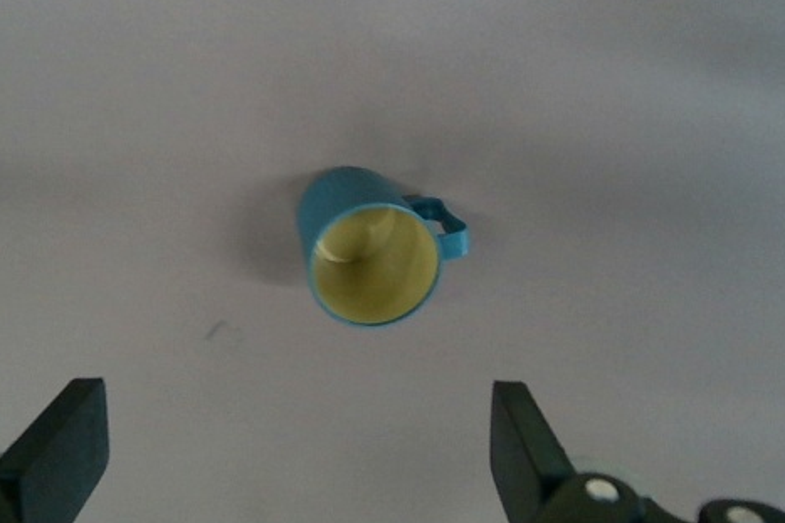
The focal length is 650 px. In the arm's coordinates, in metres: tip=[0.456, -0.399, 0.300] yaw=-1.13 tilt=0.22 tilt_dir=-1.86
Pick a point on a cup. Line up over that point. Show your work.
Cup: pixel (372, 261)
Spot straight below the gripper: (251, 160)
Gap right in the image ~ 0.084 m
Gap up in the image ~ -0.078 m
Image right, in the arm's axes = (cos(yaw), sin(yaw)) = (cos(-1.13), sin(-1.13)) = (0.427, -0.904)
Image up, in the arm's axes = (-sin(yaw), cos(yaw)) = (0.904, 0.427)
Move = gap right * image right + gap up * image up = 0.084 * (0.427, -0.904) + (-0.078) * (0.904, 0.427) = (-0.035, -0.109) m
New position = tip + move = (0.456, -0.399) + (-0.035, -0.109) = (0.421, -0.508) m
Distance to move = sqrt((-0.035)**2 + (-0.109)**2) = 0.114 m
Lined up before the move (within 0.02 m)? 0.114 >= 0.02, so no
